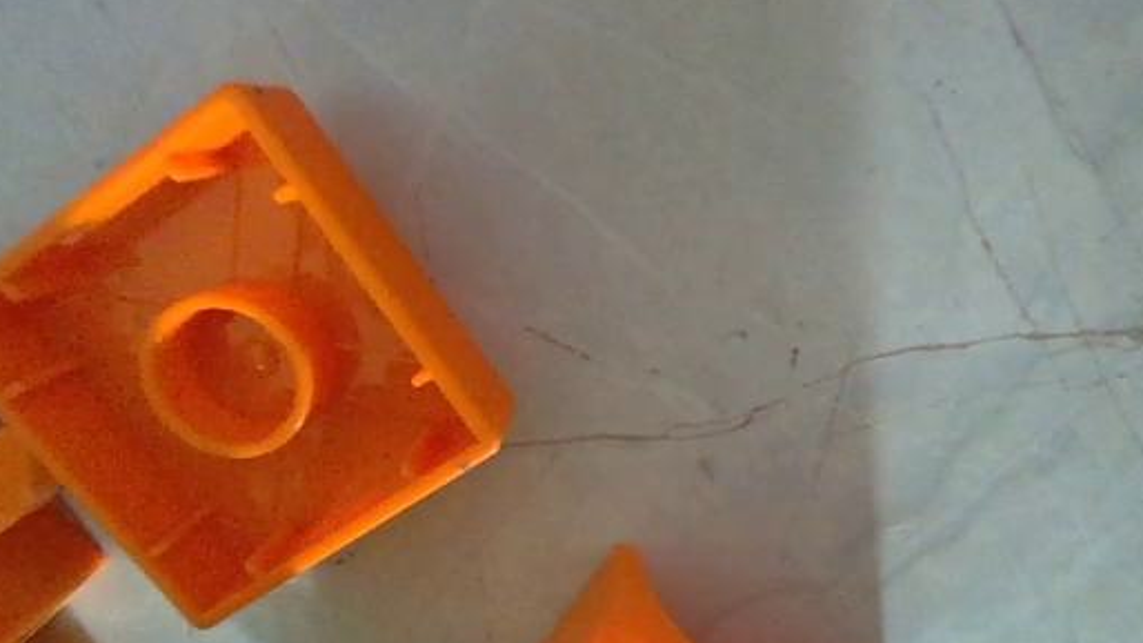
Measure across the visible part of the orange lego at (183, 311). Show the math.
Physical size ≈ 3.1 cm
Edge pixels: (94, 188), (349, 541)
Size in pixels = √((349 - 94)² + (541 - 188)²) = 435 px
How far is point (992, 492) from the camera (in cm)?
8.3
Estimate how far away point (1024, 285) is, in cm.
7.7
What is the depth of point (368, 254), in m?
0.062
